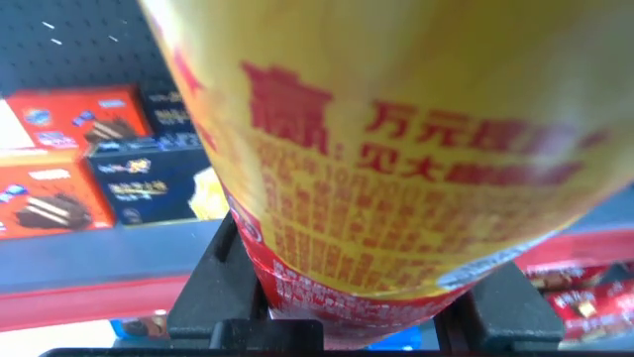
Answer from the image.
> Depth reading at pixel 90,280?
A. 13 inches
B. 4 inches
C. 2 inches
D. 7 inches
A
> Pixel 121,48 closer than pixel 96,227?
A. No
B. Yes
A
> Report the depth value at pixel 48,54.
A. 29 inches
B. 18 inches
B
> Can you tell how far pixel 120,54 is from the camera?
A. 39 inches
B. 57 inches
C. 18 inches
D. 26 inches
C
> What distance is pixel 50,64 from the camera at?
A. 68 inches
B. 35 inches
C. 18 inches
C
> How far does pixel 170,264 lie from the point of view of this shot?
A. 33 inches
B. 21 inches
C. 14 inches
C
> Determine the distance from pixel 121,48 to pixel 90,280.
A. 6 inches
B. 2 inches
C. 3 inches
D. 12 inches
D
